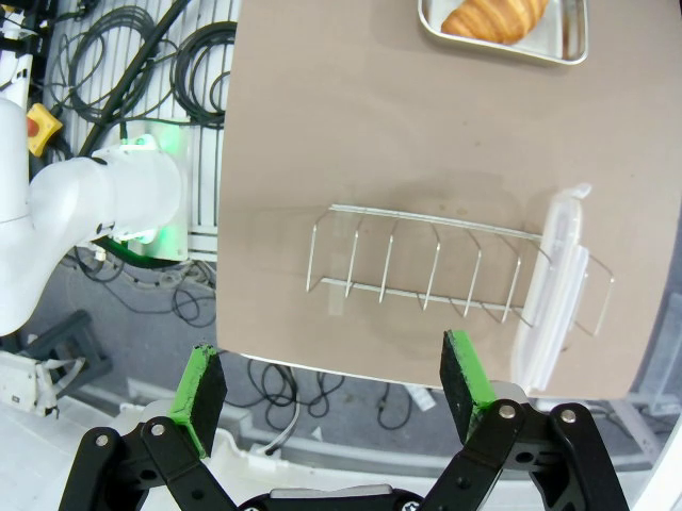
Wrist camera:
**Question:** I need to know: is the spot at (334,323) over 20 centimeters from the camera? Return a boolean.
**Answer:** True

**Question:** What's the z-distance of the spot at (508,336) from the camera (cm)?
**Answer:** Approximately 43.8 centimeters.

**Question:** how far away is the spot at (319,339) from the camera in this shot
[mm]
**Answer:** 473 millimeters or so.

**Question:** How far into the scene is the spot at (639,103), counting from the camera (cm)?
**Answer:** Depth: 34.7 centimeters.

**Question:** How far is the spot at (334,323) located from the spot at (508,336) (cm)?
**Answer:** I get 21.6 centimeters.

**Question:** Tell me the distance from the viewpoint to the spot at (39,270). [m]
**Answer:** The camera is 0.336 meters from the spot at (39,270).

